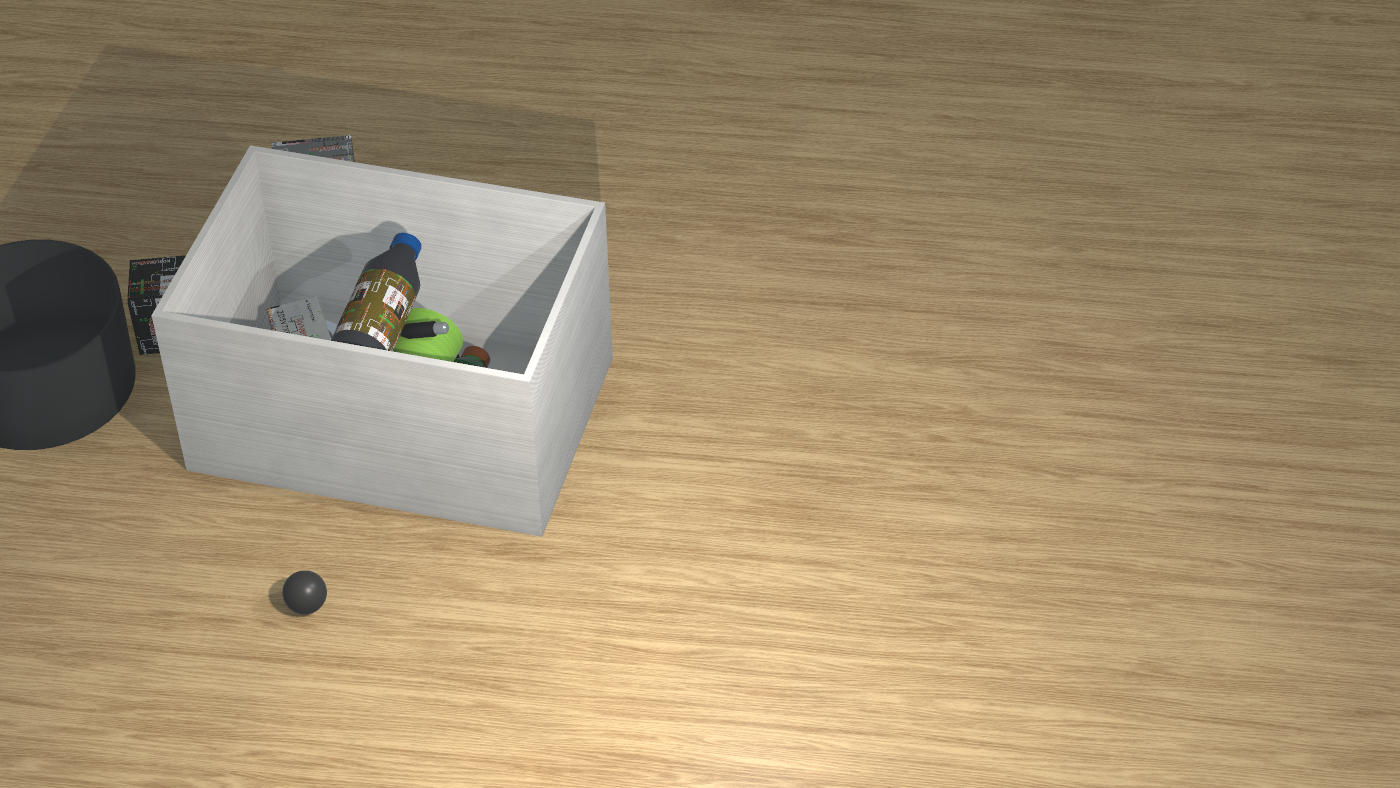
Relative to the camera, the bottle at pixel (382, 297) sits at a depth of 2.53 m.
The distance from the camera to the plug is 2.56 m.
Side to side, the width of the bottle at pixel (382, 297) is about 0.06 m.
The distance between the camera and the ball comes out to 2.47 m.
